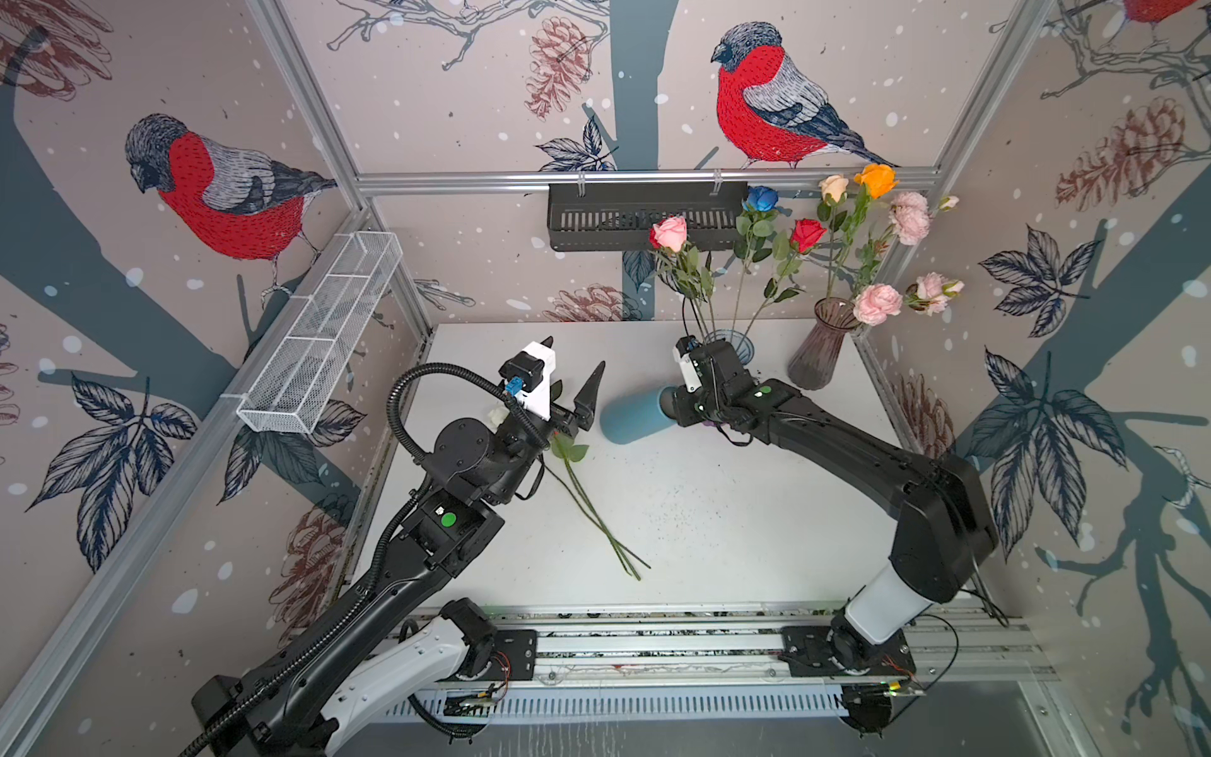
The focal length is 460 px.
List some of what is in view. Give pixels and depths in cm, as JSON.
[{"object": "pink grey glass vase", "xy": [813, 364], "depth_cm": 107.1}, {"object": "blue artificial rose", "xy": [753, 246], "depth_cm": 87.1}, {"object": "pink artificial rose", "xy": [681, 268], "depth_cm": 84.5}, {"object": "aluminium base rail", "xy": [687, 648], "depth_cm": 76.0}]
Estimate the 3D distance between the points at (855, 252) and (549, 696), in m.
0.988
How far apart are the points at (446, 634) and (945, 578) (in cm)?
60.1
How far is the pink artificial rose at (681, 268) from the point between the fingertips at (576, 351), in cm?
33.7
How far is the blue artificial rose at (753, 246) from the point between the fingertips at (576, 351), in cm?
46.0
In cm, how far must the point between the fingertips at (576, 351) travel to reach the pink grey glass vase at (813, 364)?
69.2
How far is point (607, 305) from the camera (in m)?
1.257
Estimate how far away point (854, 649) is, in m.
0.648
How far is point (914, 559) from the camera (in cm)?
47.2
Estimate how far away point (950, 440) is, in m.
0.947
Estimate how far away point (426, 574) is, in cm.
45.8
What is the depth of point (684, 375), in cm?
79.0
